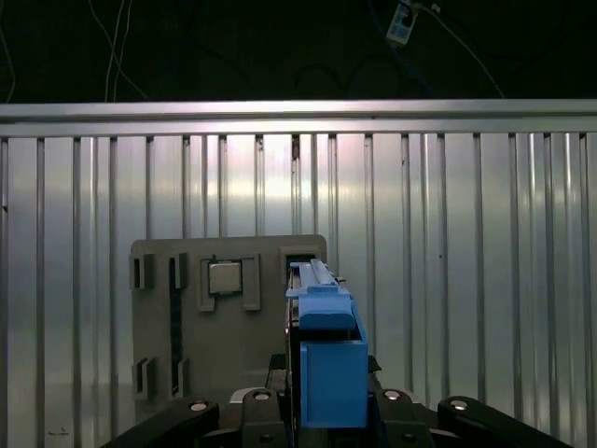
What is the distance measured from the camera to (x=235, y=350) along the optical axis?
39.2 cm

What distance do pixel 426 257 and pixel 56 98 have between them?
136.6cm

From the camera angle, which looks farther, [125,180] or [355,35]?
[355,35]

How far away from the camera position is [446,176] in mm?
408

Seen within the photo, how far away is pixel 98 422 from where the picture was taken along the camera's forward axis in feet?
1.30

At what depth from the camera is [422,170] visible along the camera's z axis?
41.0cm

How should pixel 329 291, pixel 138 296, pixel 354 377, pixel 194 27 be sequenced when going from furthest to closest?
pixel 194 27 → pixel 138 296 → pixel 329 291 → pixel 354 377

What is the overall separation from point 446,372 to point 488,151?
0.815 feet

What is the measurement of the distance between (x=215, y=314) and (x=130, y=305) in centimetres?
9.5

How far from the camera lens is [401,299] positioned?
1.323ft

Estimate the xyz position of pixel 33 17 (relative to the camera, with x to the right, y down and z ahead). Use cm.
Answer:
(-90.3, -72.4, 125.7)

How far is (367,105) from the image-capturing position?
0.41m

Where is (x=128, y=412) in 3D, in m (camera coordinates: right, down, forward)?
(-0.182, 0.199, 0.396)

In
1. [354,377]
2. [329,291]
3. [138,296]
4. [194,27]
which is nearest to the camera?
[354,377]

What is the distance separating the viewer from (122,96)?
124.9 cm

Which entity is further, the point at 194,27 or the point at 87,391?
the point at 194,27

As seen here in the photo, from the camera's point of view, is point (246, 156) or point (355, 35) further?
point (355, 35)

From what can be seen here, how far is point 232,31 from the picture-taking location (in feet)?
4.11

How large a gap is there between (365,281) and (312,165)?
13.9 centimetres

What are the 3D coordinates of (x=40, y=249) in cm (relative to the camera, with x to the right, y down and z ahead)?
(-28.0, 2.3, 40.1)

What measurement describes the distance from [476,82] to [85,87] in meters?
1.34

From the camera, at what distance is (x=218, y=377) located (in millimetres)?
392

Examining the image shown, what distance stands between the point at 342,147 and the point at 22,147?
0.35 m
